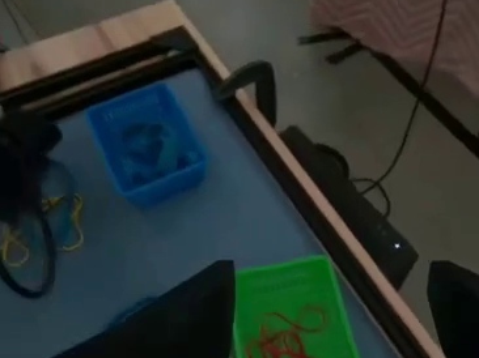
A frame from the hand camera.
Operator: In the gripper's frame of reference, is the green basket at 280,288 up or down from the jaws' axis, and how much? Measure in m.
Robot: down: 0.20 meters
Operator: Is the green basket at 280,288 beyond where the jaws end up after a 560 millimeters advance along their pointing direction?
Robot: no
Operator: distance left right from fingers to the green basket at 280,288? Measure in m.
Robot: left: 0.03 meters
